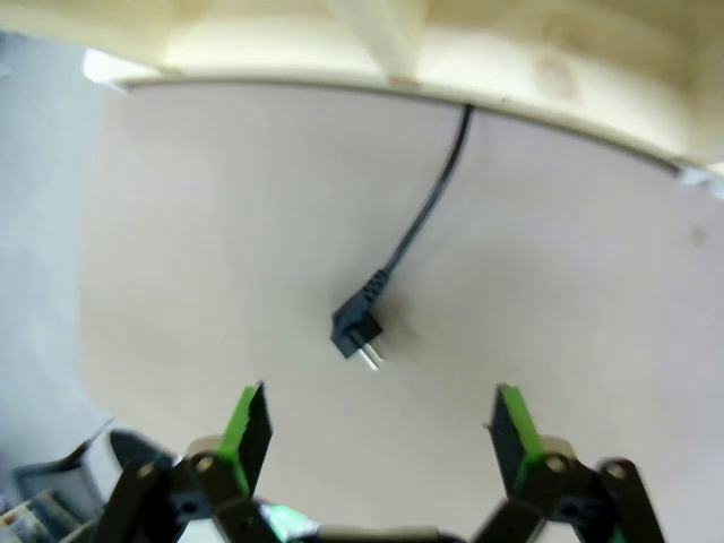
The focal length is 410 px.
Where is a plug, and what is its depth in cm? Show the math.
Location: (355, 327)
Opposite edges: (332, 315), (375, 319)
Size in the image = sqrt((375 - 332)**2 + (319 - 315)**2) = 43 px
Actual size ~ 3.1 cm
Depth = focal length * actual size / size in the image = 410 * 3.1 / 43 = 29.6 cm
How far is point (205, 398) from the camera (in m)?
0.376
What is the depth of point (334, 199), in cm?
31.2
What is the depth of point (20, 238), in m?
1.436
